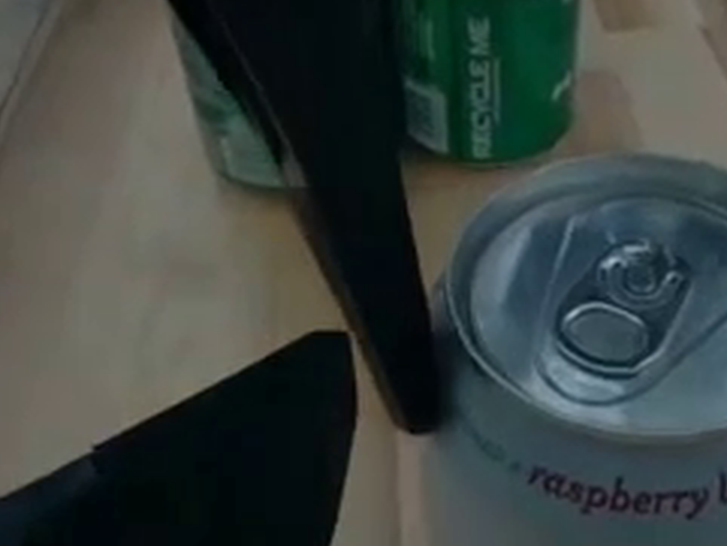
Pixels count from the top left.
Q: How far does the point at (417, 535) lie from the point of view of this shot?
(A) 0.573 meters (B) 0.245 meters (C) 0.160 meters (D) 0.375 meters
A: B
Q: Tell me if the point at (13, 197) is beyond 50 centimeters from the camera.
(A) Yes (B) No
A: B
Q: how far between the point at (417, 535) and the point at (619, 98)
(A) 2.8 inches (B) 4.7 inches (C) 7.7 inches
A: C
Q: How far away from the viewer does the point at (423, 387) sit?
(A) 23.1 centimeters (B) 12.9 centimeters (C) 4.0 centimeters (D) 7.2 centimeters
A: B
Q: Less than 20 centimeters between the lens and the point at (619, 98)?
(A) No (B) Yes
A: A
